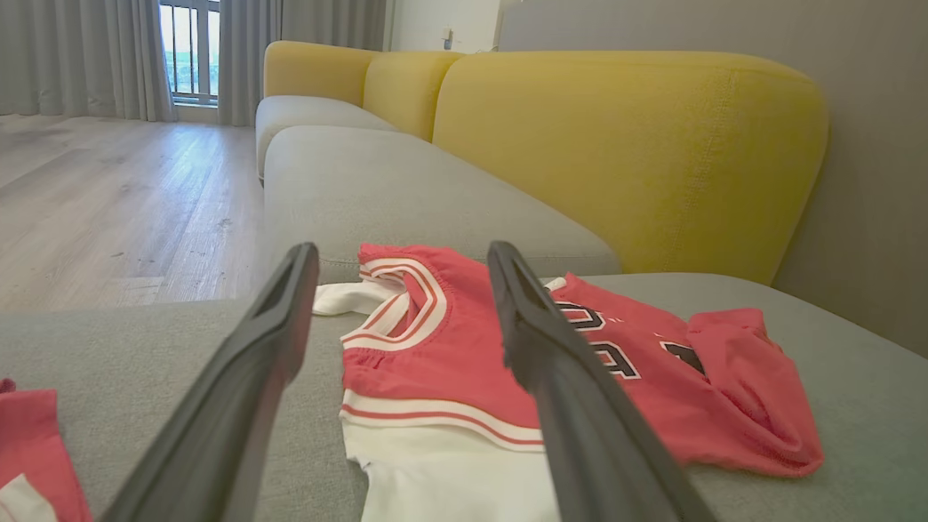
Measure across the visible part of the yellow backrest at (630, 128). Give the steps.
Real size ≈ 40.5 cm
Opposite edges: (620, 257), (637, 51)
Apparent size = √((637 - 620)² + (257 - 51)²) = 207 px
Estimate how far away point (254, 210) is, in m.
1.68
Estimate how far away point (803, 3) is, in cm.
77.9
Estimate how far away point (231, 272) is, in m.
1.19
